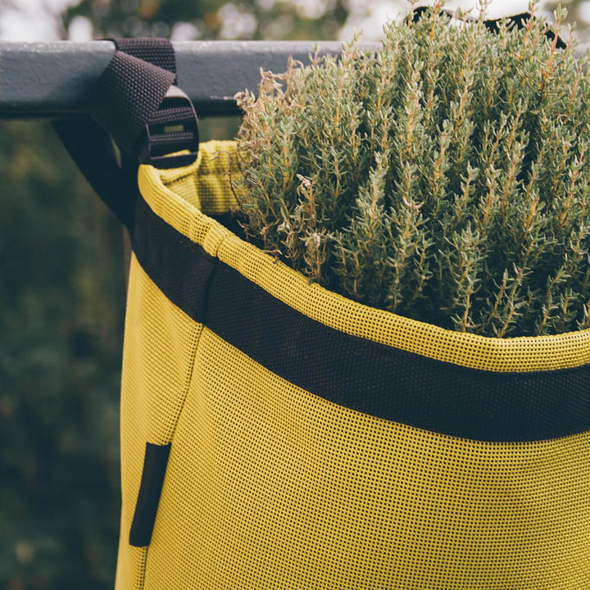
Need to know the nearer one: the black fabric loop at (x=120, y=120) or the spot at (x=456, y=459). the spot at (x=456, y=459)
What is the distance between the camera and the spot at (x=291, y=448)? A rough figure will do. 51 cm
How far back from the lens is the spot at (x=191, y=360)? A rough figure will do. 55 cm
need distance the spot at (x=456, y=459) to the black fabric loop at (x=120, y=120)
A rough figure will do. 29 cm
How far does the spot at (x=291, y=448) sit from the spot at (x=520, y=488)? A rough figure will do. 12 cm
